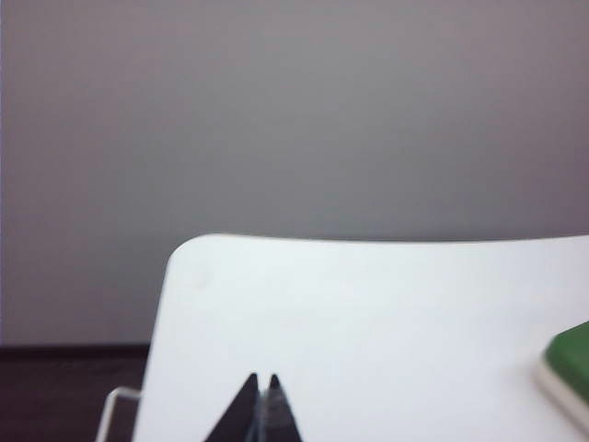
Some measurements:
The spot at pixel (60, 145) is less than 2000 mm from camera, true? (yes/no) yes
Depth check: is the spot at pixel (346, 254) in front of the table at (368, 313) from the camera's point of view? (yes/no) no
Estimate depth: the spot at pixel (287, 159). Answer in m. about 0.815 m
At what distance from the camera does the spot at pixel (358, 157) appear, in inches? about 32.4 in
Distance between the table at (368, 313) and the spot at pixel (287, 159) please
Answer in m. about 0.458 m
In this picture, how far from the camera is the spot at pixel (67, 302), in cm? about 102.7 cm
